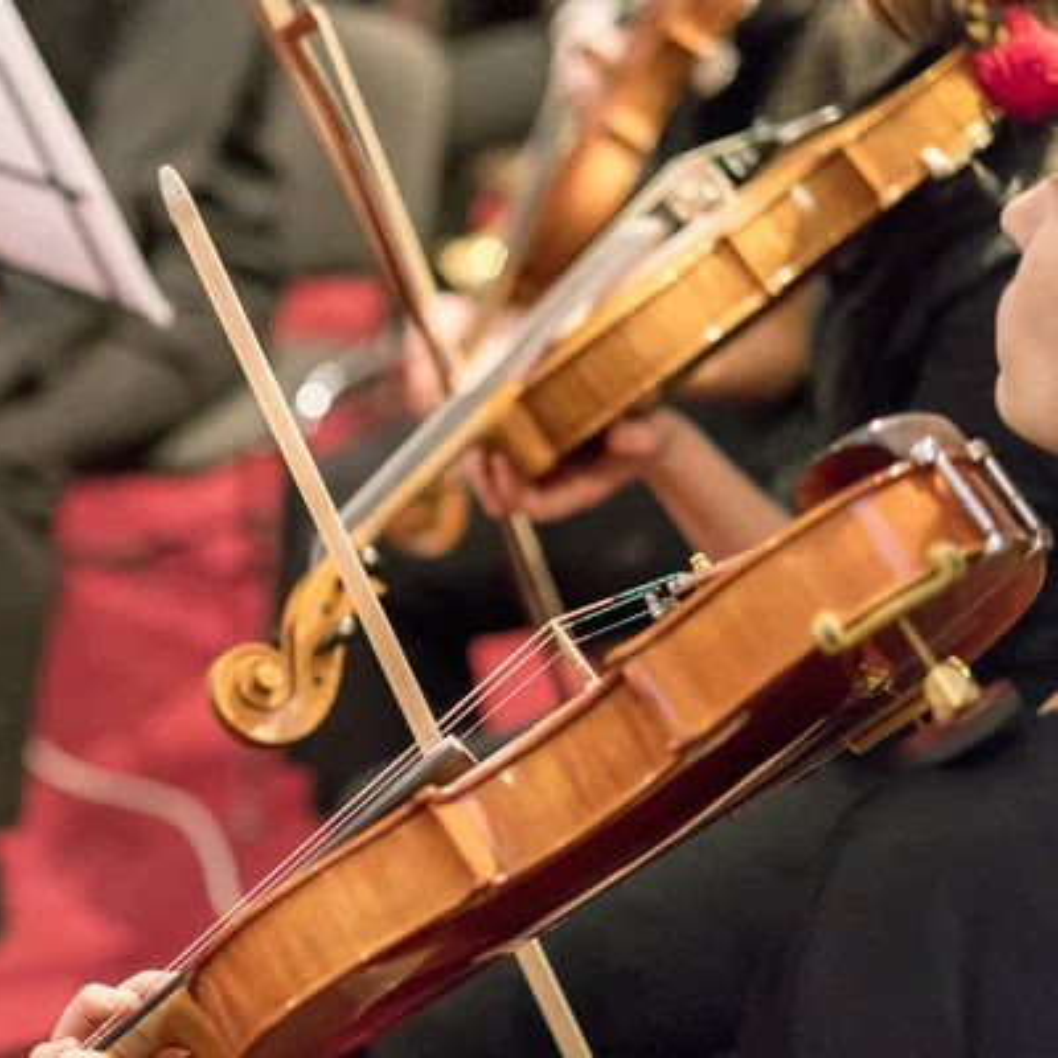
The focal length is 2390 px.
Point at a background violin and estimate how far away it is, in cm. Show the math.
Position in the image: (622, 355)
Endpoints: (215, 699), (972, 70)
Size in pixels = sqrt((972 - 215)**2 + (699 - 70)**2) = 984 px
Physical size ~ 54.9 cm
Depth = focal length * physical size / size in pixels = 2390 * 54.9 / 984 = 133.3 cm
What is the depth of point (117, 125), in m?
1.941
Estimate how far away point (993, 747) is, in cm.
114.7
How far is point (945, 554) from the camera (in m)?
0.973
